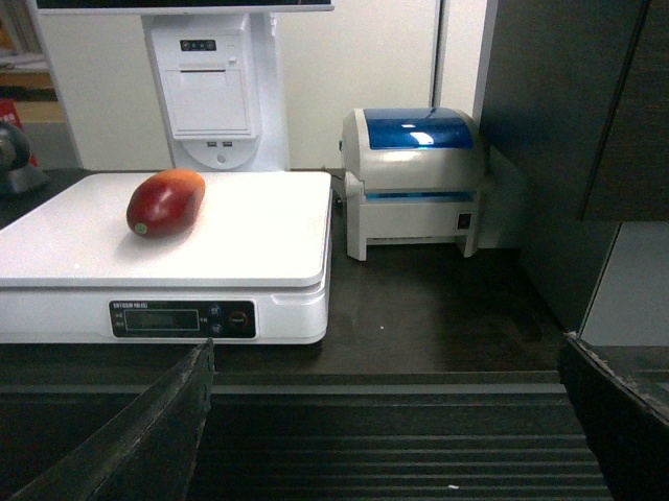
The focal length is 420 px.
**Question:** I need the width of the mango.
**Answer:** Approximately 6.8 cm.

**Question:** How far away from the viewer does the mango sit?
**Answer:** Approximately 39.8 cm.

